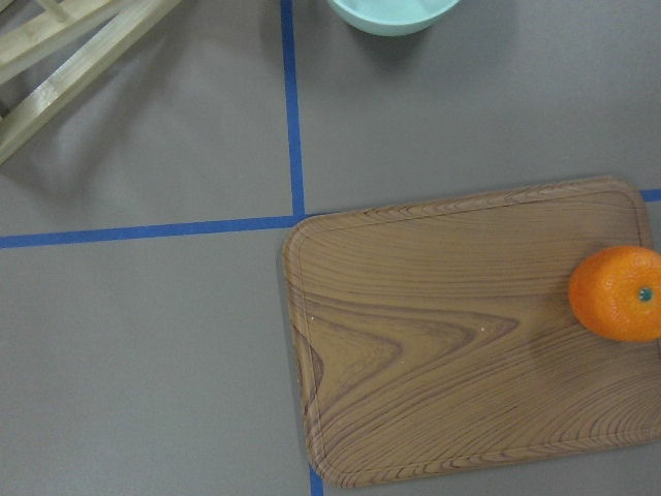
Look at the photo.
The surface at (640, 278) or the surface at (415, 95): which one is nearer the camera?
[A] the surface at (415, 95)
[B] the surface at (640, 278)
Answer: [B]
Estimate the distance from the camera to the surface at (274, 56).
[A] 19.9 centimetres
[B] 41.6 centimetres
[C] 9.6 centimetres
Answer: [B]
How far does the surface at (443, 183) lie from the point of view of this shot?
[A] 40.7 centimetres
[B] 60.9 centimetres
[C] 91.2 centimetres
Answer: [A]
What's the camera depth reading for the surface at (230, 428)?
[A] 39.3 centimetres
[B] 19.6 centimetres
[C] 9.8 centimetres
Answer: [A]
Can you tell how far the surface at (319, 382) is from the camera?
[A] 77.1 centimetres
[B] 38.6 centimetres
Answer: [B]
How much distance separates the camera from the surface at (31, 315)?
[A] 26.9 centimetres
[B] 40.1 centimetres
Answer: [B]
